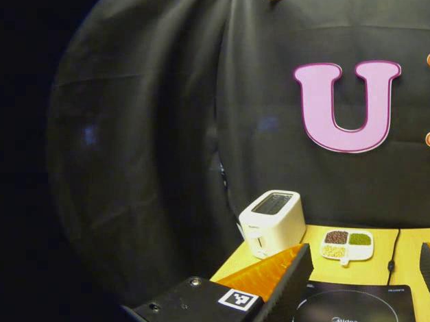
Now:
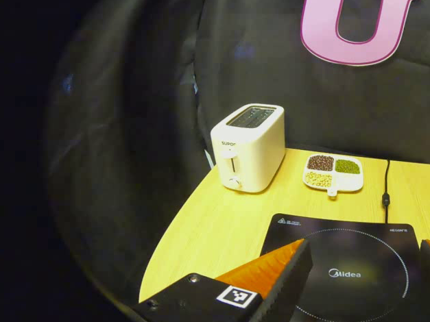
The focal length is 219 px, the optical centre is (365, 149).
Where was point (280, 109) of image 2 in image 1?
[296, 195]
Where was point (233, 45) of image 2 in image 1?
[249, 136]
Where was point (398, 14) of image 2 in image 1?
[382, 98]
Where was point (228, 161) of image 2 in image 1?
[255, 240]
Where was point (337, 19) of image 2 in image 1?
[332, 109]
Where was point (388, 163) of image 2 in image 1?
[398, 232]
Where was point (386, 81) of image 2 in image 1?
[384, 160]
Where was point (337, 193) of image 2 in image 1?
[348, 262]
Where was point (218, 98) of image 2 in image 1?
[244, 184]
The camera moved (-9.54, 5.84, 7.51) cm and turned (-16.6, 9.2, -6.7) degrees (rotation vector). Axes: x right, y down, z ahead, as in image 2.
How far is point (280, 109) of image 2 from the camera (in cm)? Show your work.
Match in image 1: (296, 195)
Lens distortion: too large to triangulate
Depth by eye ≈ 54.6 cm
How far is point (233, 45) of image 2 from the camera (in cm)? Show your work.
Match in image 1: (249, 136)
Lens distortion: too large to triangulate
Depth by eye ≈ 48.3 cm
